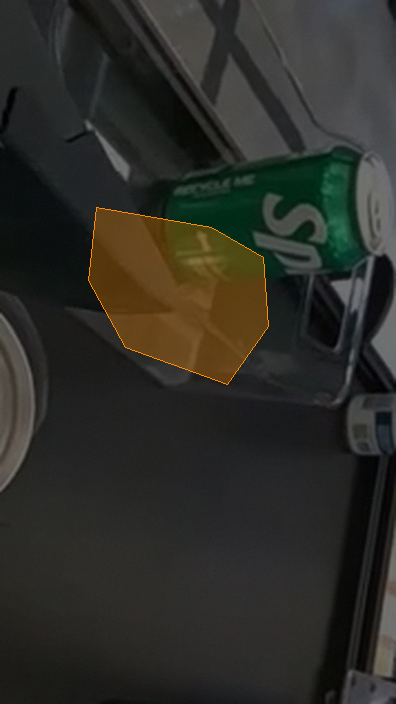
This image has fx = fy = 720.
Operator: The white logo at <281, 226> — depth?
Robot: 15.5in.
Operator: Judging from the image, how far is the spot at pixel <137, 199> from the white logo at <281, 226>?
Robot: 3.5in.
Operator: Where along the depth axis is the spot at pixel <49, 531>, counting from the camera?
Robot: 14.3in.
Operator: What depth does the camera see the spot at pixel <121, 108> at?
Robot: 16.9in.
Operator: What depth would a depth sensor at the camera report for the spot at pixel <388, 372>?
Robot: 28.4in.
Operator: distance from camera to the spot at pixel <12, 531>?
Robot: 13.6in.
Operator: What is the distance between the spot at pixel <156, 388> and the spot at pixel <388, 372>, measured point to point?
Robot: 13.9in.
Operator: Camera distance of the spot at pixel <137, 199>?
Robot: 17.0in.
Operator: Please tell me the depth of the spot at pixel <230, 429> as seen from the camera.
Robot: 20.0in.
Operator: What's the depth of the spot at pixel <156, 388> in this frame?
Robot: 17.4in.
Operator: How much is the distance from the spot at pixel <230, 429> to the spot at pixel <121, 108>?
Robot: 8.5in.
